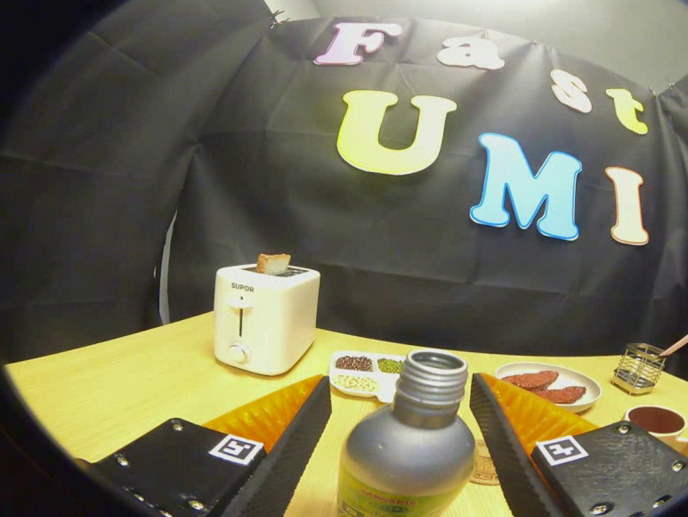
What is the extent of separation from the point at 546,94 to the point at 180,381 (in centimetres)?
120.7

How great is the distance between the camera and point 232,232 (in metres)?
0.738

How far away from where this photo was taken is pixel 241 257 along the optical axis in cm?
73.0

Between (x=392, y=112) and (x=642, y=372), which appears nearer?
(x=642, y=372)

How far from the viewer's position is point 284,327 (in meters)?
0.373

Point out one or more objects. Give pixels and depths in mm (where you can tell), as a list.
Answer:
- table [121,387]
- bottle [406,458]: 85 mm

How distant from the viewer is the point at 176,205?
0.775 metres

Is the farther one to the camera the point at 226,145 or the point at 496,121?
the point at 226,145

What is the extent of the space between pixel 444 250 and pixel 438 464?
617mm

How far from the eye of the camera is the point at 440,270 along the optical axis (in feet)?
2.142

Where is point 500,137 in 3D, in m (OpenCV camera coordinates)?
(0.403, -0.383, 0.643)

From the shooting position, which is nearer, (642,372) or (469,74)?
(642,372)

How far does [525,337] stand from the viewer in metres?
0.611

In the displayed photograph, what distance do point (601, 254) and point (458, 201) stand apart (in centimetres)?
46.5

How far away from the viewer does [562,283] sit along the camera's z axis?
0.600m

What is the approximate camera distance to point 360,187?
687mm

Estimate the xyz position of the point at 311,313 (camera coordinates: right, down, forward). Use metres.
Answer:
(-0.058, 0.108, 0.501)

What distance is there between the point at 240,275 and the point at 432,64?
2.917 feet
